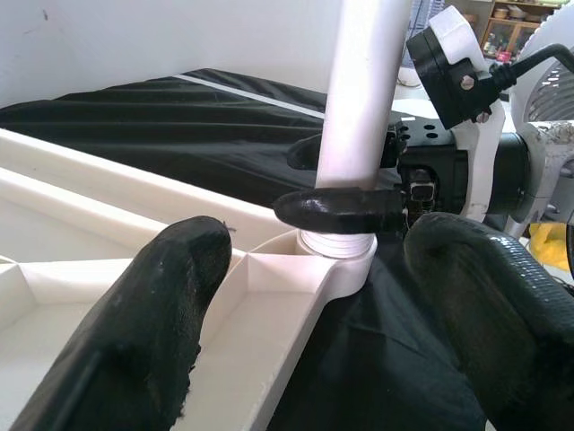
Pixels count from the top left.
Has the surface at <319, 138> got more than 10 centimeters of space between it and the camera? Yes.
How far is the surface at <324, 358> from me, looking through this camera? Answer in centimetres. 21.1 centimeters.
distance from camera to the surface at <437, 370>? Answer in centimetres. 21.0 centimeters.
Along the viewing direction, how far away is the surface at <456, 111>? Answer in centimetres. 17.2 centimeters.
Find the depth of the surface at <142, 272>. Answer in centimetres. 6.6 centimeters.
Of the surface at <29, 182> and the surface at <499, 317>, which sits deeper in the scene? The surface at <29, 182>.
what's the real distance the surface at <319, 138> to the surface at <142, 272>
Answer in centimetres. 18.7 centimeters.
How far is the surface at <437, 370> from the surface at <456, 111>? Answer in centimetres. 14.5 centimeters.
